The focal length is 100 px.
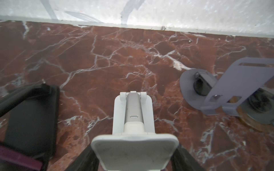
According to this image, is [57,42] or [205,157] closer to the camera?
[205,157]

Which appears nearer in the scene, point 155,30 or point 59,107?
point 59,107

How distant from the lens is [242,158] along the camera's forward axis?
15.2cm

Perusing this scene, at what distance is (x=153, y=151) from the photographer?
77 mm

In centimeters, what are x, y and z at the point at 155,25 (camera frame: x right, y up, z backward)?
(6.5, 16.7, -28.3)

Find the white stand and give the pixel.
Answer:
(133,112)

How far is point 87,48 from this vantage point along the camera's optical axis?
0.225 meters

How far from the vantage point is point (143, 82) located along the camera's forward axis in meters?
0.196

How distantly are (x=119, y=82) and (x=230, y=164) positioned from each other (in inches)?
8.62

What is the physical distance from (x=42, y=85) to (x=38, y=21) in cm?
20.9

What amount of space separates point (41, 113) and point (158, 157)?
194 mm

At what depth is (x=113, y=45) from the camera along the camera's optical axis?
23.0 cm

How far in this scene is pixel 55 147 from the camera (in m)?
0.149

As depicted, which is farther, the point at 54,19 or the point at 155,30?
the point at 54,19

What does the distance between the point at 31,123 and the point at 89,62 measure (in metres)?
0.137

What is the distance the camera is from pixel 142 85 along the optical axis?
19.3 cm

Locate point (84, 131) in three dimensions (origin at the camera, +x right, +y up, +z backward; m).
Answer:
(-0.080, -0.070, -0.159)

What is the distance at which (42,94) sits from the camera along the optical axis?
0.170 m
